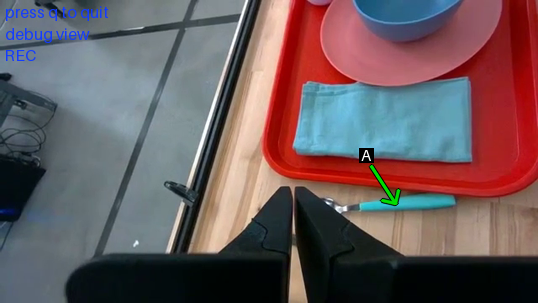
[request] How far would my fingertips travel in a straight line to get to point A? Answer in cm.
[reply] 28.2 cm
